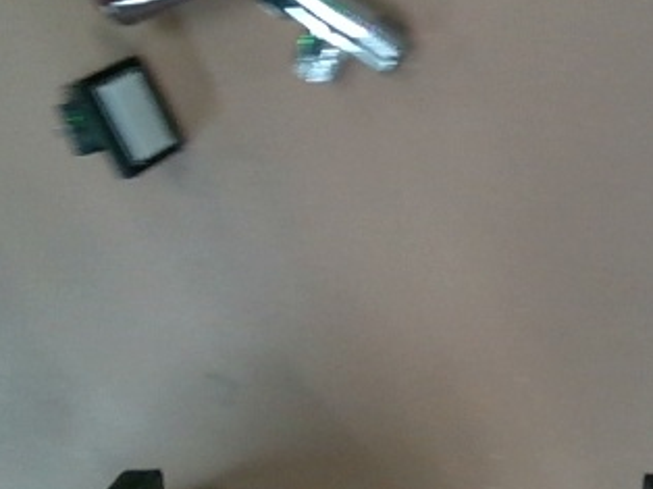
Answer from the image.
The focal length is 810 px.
distance from camera to the surface at <527, 86>? 29.7 cm
Tell me the distance from the viewpoint to the surface at <641, 338>. 33.1 cm
Can you tell how far the surface at <608, 53> is from the camera? 27.4 cm
What is the Euclidean distance between the surface at <608, 53> and the surface at <525, 246>? 9.5 cm
depth from camera for the surface at <495, 256> 34.9 cm
How far apart, point to point, are the surface at <125, 221> and the surface at <527, 86>? 25.6 cm
